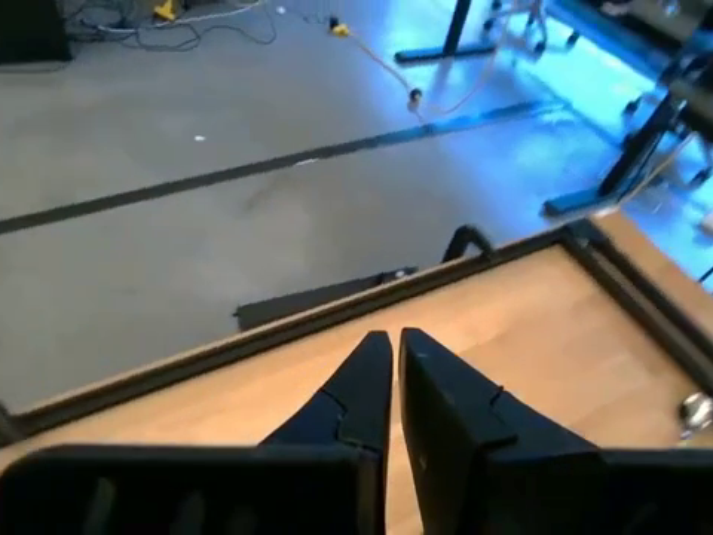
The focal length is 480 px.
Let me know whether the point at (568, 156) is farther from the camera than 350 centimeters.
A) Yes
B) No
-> B
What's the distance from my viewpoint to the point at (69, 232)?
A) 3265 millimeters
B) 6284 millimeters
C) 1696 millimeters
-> C
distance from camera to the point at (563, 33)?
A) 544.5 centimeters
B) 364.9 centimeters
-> B
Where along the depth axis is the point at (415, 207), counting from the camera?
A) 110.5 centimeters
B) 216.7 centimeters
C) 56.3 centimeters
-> B
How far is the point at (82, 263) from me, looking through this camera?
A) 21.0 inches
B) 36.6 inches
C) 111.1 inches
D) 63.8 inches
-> D
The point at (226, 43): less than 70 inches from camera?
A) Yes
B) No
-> B
